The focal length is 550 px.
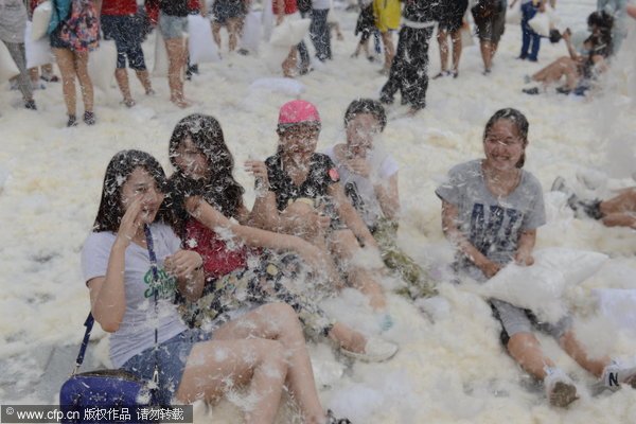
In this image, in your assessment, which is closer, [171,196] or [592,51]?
[171,196]

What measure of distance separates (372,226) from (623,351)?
147cm

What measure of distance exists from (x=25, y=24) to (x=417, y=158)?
4.12 m

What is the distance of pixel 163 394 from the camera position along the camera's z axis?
2.17 metres

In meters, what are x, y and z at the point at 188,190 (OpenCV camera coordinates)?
(-0.63, -0.11, 2.66)

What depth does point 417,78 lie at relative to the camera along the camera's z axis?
604 centimetres

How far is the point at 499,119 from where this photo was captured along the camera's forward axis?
9.93 ft

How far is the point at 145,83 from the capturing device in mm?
6125

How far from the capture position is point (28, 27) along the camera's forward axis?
5.46 metres

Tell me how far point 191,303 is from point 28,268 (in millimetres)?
1332

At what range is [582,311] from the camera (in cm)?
302

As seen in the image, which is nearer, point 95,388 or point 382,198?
point 95,388

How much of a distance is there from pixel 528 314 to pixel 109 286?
212cm

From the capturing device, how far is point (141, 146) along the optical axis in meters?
4.90

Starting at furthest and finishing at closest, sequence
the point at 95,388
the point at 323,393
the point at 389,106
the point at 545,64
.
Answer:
1. the point at 545,64
2. the point at 389,106
3. the point at 323,393
4. the point at 95,388

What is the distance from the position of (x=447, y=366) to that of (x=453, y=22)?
5518 mm

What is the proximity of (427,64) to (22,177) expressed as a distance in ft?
14.1

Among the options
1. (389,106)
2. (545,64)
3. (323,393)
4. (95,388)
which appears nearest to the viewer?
(95,388)

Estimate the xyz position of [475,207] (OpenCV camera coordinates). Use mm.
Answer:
(928, -28, 3232)

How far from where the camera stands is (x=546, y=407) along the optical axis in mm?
2412

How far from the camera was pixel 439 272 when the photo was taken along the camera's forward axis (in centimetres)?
330

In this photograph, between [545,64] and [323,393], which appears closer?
[323,393]

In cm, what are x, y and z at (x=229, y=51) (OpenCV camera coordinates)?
(-129, -233, 796)
